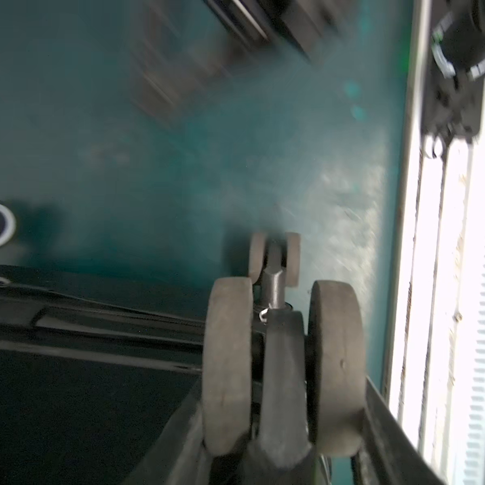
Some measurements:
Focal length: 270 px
(1) Let's figure out how wide the wheel at pixel (345, 330) is. Tell me briefly.
Solution: The wheel at pixel (345, 330): about 14 millimetres.
(2) What is the depth value of the wheel at pixel (345, 330)? Tell me briefly.
Solution: It's about 77 millimetres away.
